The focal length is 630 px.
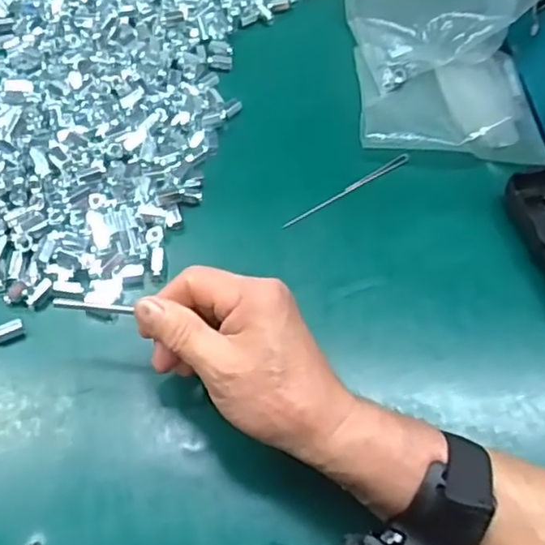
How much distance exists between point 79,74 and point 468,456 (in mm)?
382

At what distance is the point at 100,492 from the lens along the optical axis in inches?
15.05

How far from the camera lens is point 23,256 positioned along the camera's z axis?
42.8 centimetres

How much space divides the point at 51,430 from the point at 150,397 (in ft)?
0.21

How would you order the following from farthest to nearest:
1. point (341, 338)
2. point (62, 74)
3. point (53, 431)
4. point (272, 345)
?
1. point (62, 74)
2. point (341, 338)
3. point (53, 431)
4. point (272, 345)

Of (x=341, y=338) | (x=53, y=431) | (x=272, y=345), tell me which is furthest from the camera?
(x=341, y=338)

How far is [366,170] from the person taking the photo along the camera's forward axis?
51.0cm

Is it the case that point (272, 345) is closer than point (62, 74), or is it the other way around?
point (272, 345)

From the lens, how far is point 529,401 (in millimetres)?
437

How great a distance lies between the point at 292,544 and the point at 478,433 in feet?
0.45

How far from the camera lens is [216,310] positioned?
35.8 centimetres

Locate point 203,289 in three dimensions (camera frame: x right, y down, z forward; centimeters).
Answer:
(-4.0, 1.0, 35.7)

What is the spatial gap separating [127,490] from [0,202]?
214 mm

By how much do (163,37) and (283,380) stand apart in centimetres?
34.2

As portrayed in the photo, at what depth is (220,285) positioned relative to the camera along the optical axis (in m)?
0.35

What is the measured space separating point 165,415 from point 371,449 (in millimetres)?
134

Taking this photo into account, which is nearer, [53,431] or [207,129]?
[53,431]

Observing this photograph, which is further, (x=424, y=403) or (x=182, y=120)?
(x=182, y=120)

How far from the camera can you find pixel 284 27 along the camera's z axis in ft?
1.90

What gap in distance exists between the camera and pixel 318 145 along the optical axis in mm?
521

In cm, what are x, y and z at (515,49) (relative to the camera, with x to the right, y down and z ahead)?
(21.6, -20.0, 57.0)

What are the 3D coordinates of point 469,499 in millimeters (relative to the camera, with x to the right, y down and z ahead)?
(92, 106, 321)

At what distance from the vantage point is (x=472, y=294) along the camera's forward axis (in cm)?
46.1
